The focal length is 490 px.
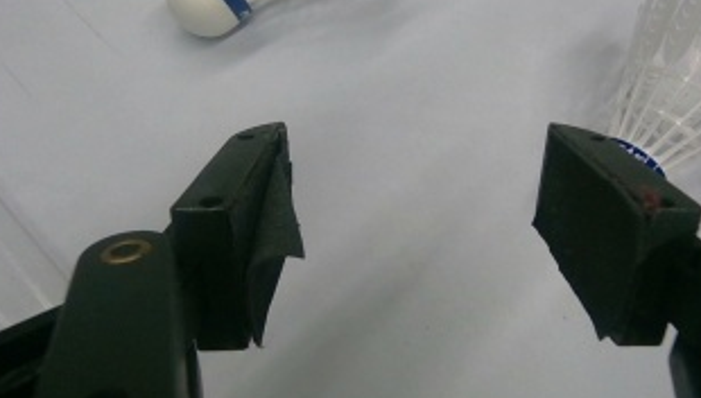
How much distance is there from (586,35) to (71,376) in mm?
204

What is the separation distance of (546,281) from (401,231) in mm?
51

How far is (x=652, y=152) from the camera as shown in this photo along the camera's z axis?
0.14 m

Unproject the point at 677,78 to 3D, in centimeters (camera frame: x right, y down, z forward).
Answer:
(10.0, -3.7, 14.1)

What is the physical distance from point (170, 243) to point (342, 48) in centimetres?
12.5

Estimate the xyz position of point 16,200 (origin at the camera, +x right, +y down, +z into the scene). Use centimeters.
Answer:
(-10.4, 0.0, 16.2)

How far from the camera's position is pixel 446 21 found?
0.19 m

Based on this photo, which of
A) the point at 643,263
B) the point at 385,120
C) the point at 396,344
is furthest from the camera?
the point at 385,120

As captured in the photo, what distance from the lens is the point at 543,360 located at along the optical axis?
0.15 m

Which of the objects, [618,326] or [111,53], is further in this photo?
[111,53]

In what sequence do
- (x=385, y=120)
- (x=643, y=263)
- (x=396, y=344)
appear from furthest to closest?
(x=385, y=120) > (x=396, y=344) > (x=643, y=263)

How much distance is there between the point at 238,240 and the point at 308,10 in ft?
0.44

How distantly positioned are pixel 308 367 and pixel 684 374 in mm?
103

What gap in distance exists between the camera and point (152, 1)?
0.19 m

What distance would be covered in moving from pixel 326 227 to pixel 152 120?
0.07 m

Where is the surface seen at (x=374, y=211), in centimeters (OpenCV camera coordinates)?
(0.8, 0.4, 16.4)

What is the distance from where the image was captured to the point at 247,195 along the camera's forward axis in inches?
3.39

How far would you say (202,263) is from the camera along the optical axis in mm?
80

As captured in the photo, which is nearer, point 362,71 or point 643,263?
point 643,263

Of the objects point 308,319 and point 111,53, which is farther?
point 111,53

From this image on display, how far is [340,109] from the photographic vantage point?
0.18m

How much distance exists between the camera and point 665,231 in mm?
73

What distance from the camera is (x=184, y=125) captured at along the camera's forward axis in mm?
172
